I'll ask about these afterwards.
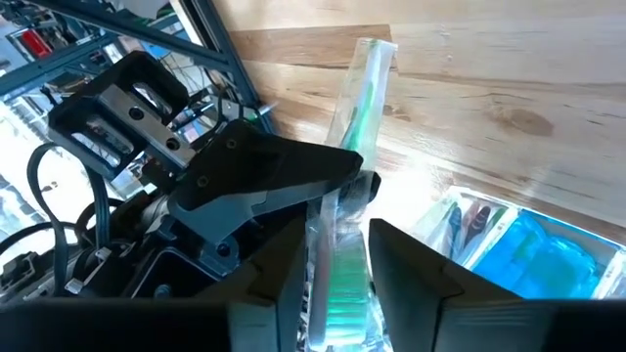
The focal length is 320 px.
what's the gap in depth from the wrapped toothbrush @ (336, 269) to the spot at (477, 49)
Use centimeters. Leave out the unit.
9.2
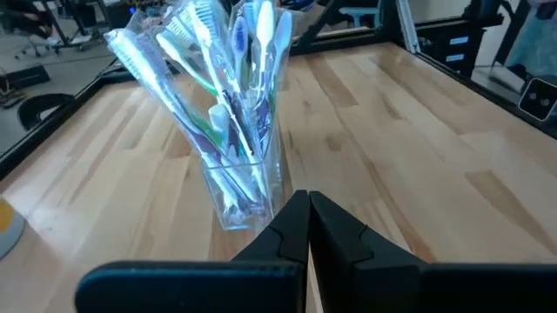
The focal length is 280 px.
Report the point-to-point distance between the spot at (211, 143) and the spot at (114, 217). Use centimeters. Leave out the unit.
14.8
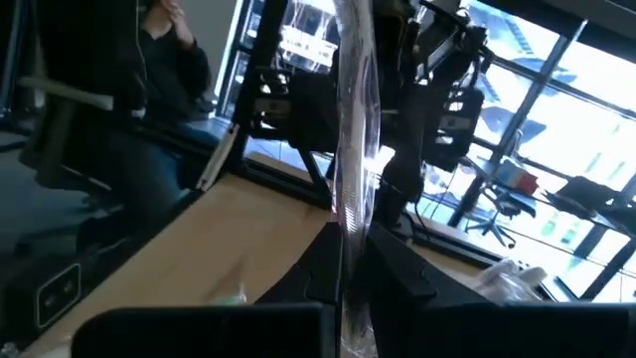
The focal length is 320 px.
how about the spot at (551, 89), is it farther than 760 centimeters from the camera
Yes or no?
No
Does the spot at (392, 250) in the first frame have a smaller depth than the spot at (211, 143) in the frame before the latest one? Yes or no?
Yes
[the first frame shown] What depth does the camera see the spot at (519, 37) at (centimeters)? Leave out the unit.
17.7
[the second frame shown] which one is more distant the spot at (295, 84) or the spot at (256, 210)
spot at (295, 84)
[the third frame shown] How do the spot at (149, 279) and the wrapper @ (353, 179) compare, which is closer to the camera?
wrapper @ (353, 179)
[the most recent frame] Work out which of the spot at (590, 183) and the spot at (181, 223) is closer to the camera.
spot at (181, 223)
